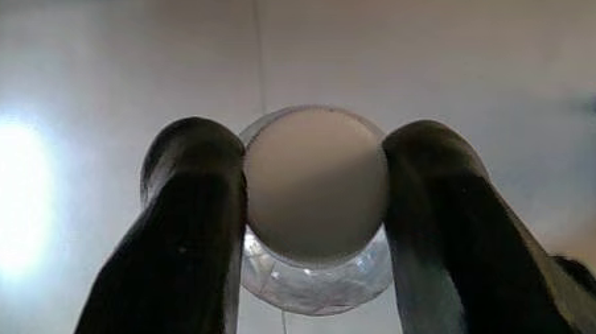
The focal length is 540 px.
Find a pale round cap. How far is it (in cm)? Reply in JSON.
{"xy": [316, 170], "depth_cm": 9.2}
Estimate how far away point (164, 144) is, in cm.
10.5
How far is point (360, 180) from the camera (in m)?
0.092
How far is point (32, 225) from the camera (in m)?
0.778
